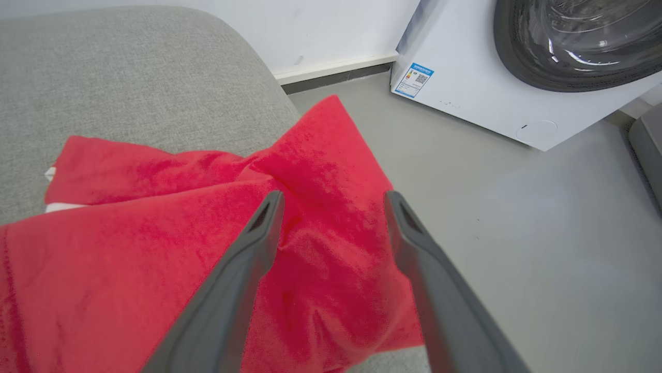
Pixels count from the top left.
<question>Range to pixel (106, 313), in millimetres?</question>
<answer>100 mm</answer>
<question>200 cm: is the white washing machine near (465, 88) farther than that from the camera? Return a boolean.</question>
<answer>false</answer>
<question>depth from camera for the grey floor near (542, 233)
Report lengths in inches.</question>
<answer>32.5 in</answer>
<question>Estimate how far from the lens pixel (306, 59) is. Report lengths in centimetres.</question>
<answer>65.9 cm</answer>
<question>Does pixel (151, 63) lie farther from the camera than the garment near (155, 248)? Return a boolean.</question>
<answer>true</answer>
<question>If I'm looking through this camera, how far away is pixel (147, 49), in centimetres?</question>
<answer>22.1 cm</answer>
